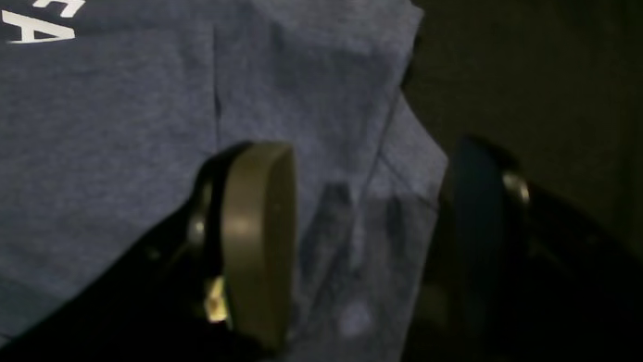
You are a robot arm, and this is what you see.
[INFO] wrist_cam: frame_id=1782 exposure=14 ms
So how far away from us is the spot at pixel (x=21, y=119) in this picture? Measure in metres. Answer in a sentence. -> The spot at pixel (x=21, y=119) sits 0.257 m from the camera.
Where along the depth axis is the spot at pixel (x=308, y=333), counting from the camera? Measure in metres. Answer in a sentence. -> The spot at pixel (x=308, y=333) is at a depth of 0.238 m.
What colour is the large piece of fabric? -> Greyish blue
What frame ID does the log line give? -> The log line gives a frame ID of 1782.
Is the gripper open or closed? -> Open
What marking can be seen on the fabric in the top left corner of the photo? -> There are white printed letters, partly cut off by the edge of the photo.
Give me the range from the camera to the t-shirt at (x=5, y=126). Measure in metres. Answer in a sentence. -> In this image, the depth of the t-shirt at (x=5, y=126) is roughly 0.256 m.
